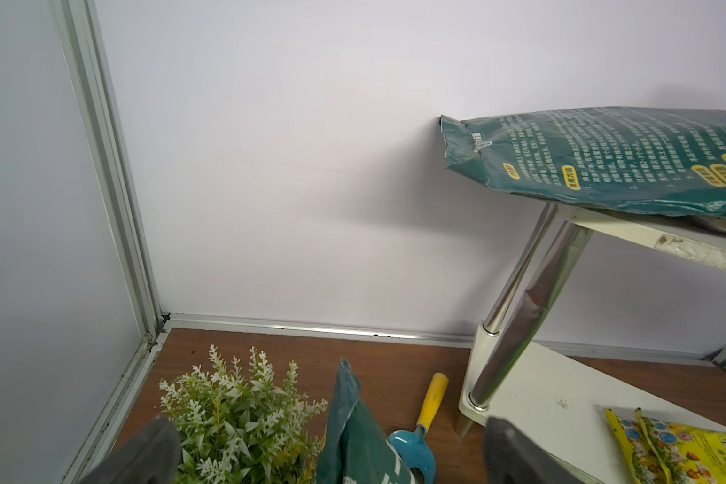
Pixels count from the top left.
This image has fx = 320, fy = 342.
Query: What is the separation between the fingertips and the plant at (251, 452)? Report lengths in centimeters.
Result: 19.2 centimeters
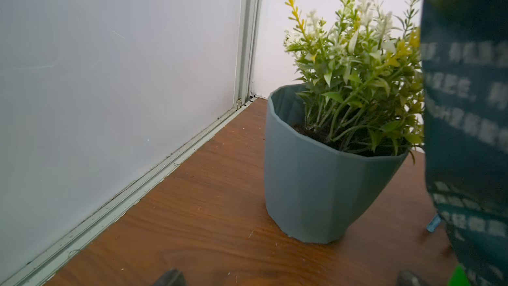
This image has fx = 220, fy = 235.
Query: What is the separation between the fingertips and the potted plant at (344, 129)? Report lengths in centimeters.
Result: 10.7 centimeters
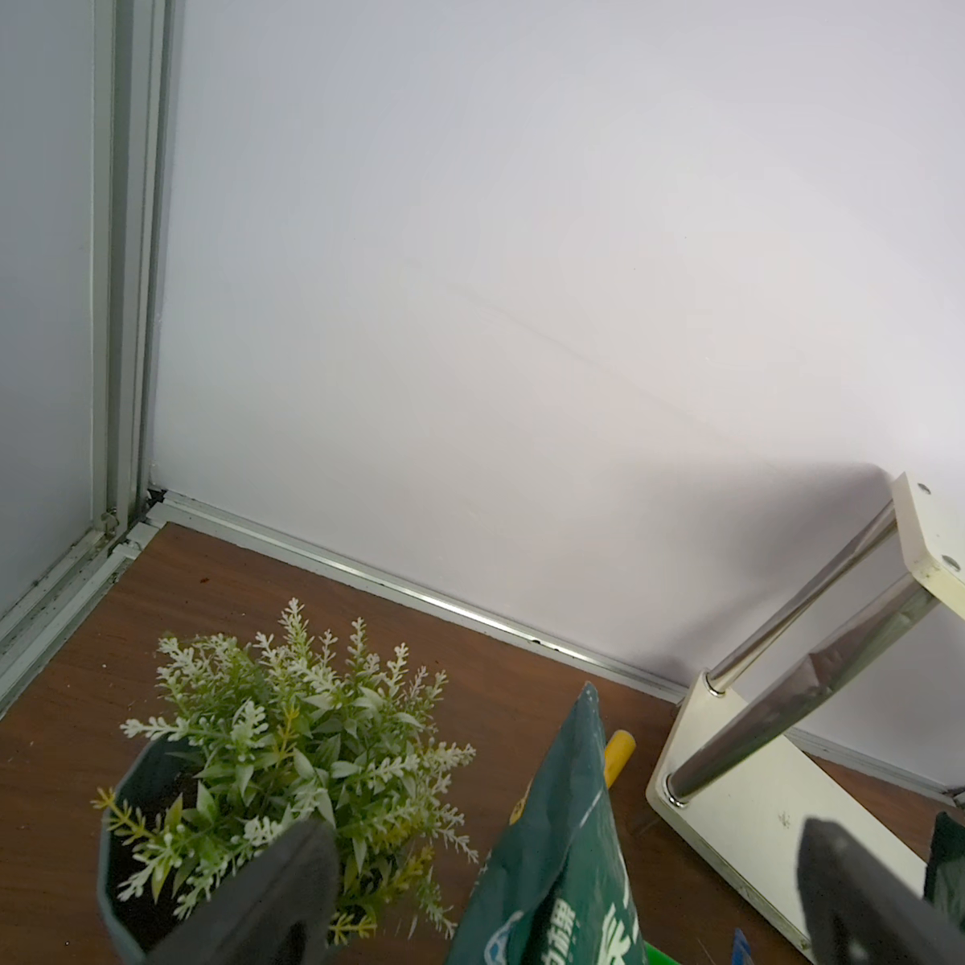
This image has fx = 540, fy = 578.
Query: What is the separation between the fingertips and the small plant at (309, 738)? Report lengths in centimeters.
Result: 18.7 centimeters
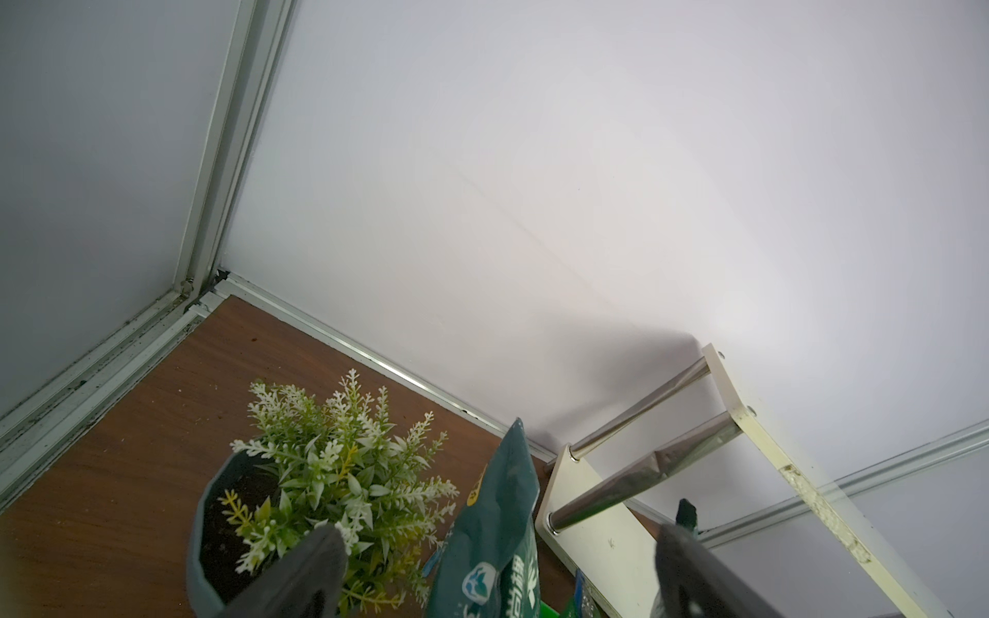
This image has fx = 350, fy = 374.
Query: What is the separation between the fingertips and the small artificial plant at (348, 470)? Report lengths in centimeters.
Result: 15.4 centimeters
